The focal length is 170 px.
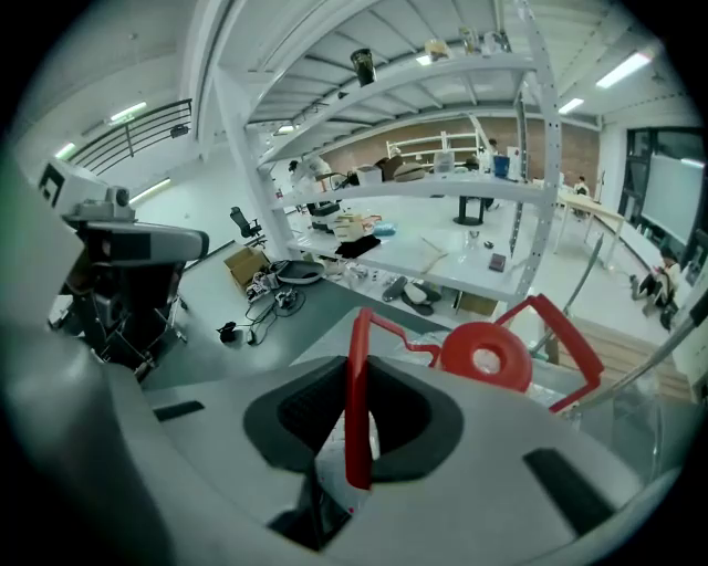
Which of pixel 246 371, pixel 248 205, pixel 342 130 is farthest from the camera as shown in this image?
pixel 248 205

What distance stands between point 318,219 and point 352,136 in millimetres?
858

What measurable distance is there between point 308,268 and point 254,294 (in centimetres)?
60.3

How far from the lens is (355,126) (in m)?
0.981

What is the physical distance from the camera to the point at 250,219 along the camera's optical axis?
14.878ft

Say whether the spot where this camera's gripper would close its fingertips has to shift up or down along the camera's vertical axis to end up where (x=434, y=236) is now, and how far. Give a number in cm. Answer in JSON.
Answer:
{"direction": "up", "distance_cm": 34.7}

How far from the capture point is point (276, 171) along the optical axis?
16.696 feet

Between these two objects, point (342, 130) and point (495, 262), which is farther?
point (342, 130)

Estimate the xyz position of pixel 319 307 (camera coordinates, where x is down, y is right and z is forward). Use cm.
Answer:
(22.9, -28.7, 123.1)

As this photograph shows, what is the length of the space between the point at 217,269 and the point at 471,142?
6.904 m

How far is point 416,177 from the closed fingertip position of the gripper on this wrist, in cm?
74.5

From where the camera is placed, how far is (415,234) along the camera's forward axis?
1.175 m

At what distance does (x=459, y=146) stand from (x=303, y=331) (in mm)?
5889

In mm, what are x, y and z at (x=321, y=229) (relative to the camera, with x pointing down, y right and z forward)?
(-524, -388, 1751)

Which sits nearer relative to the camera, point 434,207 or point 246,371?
point 246,371

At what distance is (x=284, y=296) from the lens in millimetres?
1280

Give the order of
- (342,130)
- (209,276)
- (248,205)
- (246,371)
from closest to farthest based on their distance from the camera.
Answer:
(246,371)
(342,130)
(209,276)
(248,205)

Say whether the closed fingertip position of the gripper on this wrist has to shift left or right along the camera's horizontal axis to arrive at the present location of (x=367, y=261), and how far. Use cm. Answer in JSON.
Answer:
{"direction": "right", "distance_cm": 7.3}

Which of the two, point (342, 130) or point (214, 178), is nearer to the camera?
point (342, 130)

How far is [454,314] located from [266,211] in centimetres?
189.1

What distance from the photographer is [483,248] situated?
86.1 centimetres

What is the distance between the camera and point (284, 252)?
1.777 m

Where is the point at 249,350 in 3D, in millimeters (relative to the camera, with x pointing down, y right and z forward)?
(520, -761, 1007)

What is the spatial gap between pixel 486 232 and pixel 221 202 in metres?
6.256

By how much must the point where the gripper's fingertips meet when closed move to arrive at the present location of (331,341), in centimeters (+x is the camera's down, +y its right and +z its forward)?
(24.8, -11.5, 65.0)

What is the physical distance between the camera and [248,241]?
4.518 metres

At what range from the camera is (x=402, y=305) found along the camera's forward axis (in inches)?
48.17
